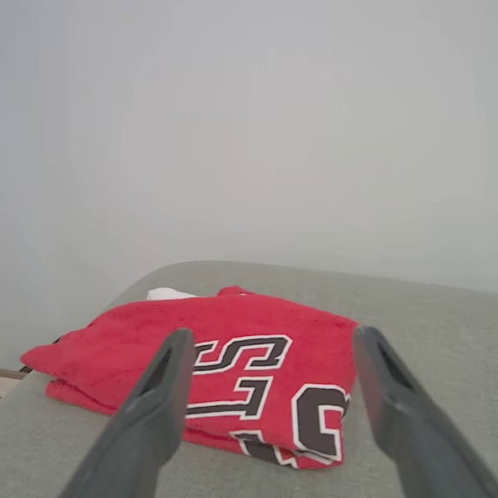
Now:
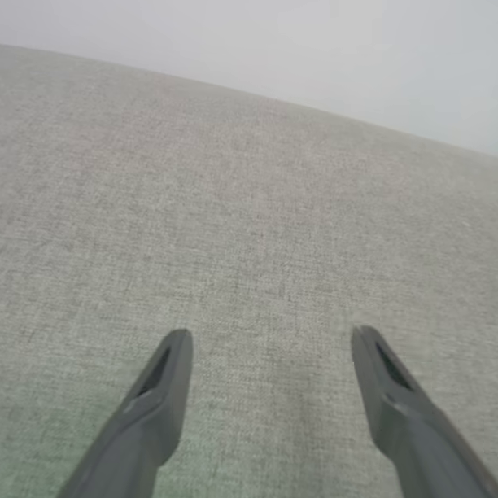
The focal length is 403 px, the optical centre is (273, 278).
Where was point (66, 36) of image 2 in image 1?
[266, 246]
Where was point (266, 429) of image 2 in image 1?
out of view
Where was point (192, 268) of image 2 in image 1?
hidden
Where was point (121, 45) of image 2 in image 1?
[303, 249]
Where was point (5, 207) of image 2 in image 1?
hidden
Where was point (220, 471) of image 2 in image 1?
out of view
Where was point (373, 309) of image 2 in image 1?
out of view
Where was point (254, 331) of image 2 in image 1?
hidden
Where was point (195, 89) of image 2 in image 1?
[372, 289]
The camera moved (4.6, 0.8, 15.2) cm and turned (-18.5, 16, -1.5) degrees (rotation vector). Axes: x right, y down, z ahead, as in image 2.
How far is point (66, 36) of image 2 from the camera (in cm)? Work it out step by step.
Same point in image 1: (266, 246)
Lens distortion: too large to triangulate
Estimated depth ≈ 44.3 cm
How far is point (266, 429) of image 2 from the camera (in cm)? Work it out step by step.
Same point in image 1: out of view, so can't triangulate
Estimated depth ≈ 12.8 cm
